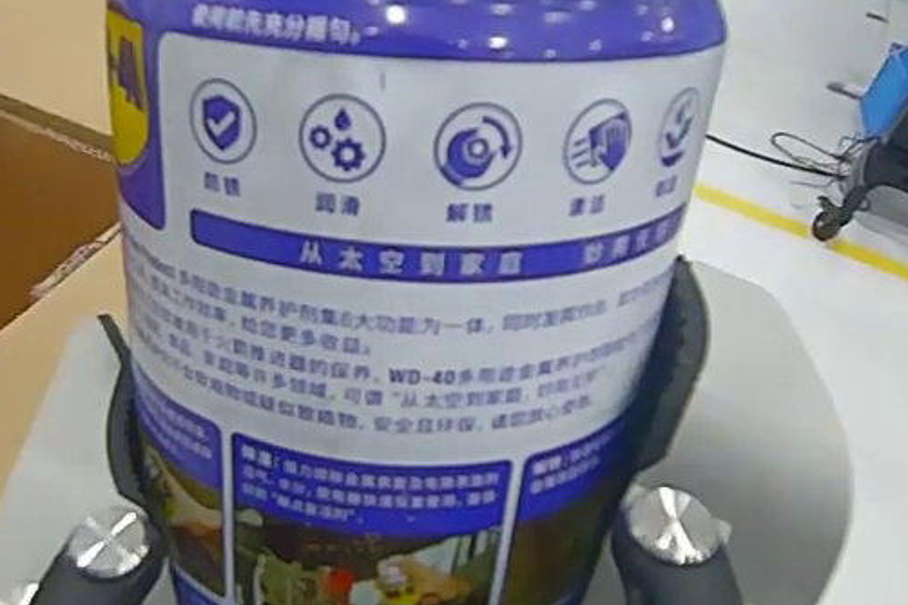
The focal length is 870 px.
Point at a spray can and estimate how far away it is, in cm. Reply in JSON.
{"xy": [403, 216], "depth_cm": 7.2}
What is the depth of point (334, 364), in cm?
7.8
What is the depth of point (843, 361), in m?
1.776
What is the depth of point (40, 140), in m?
0.373
